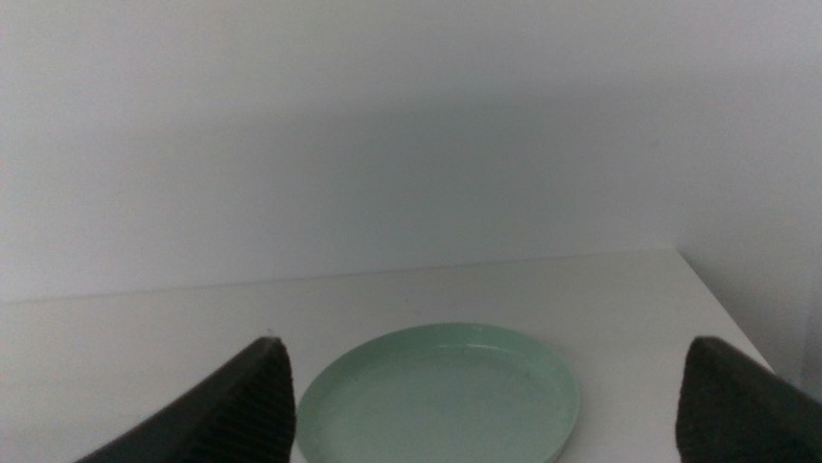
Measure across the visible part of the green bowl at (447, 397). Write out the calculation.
Actual size ≈ 19.2 cm
Opposite edges: (303, 396), (577, 396)
Size in the image = 577 - 303 = 274 px
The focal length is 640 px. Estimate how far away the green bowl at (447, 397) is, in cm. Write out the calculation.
Depth = focal length × actual size / size in the image = 640 × 19.2 / 274 = 44.8 cm
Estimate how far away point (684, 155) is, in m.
0.633
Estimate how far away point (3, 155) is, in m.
0.641
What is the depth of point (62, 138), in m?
0.634
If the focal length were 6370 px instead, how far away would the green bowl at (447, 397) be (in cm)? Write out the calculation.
Depth = focal length × actual size / size in the image = 6370 × 19.2 / 274 = 446.4 cm
